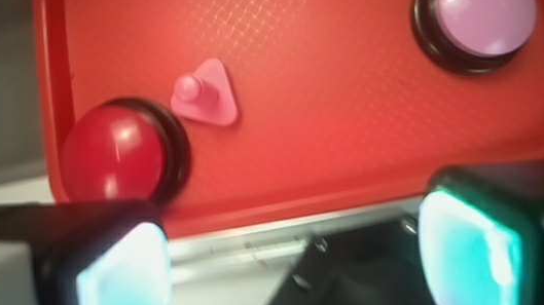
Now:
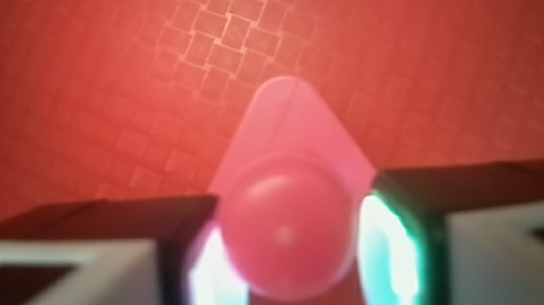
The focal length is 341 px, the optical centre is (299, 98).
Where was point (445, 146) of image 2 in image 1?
[285, 97]
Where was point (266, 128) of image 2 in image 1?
[221, 73]
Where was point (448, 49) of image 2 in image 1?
[297, 62]
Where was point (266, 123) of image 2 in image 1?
[222, 71]
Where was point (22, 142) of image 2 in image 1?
[127, 55]
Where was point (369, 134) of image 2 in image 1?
[258, 85]
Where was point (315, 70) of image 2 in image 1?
[245, 57]
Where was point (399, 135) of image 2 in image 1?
[269, 88]
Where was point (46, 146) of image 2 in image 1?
[138, 59]
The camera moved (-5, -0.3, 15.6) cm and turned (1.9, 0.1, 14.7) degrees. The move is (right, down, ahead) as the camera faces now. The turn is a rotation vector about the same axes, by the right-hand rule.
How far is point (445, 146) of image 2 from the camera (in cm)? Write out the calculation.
Match in image 1: (285, 97)
Lens distortion: small
Corrected for the turn = (285, 97) rotated by (-1.9, -0.1, -14.7) degrees = (286, 112)
Parallax in x = 286 - 445 = -159 px
Pixels from centre = 286 - 299 = -13 px
Depth = (focal length * move right - pixels from centre * move ahead) / parallax = (341 * (-5) - (-13) * 15.6) / (-159) = (-1705 - (-202.8)) / (-159) = -1502.2 / (-159) = 9.4 cm
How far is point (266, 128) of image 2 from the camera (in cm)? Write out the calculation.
Match in image 1: (221, 73)
Lens distortion: small
Corrected for the turn = (221, 73) rotated by (-1.9, -0.1, -14.7) degrees = (218, 105)
Parallax in x = 218 - 266 = -48 px
Pixels from centre = 218 - 299 = -81 px
Depth = (focal length * move right - pixels from centre * move ahead) / parallax = (341 * (-5) - (-81) * 15.6) / (-48) = (-1705 - (-1263.6)) / (-48) = -441.4 / (-48) = 9.2 cm
